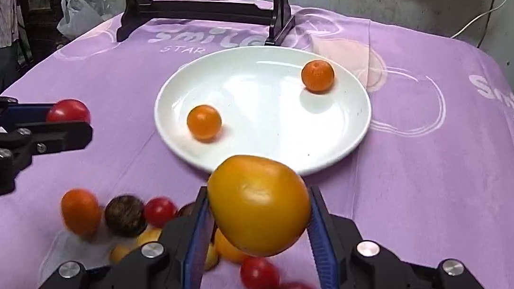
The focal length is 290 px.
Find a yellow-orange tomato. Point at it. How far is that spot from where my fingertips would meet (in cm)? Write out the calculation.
Where the fingertips would meet: at (264, 201), depth ≈ 12.9 cm
Yellow-orange tomato: at (259, 203), depth ≈ 9.9 cm
Forward = object depth − fingertip depth = 9.9 − 12.9 = -3.0 cm
Right of the fingertips ≈ -0.2 cm
Down from the fingertips ≈ -0.8 cm
Distance = √(forward² + right² + down²) = √((-3.0)² + (-0.2)² + (-0.8)²) = 3.1 cm
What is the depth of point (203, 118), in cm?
30.6
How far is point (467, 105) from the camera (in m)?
0.345
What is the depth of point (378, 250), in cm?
7.6
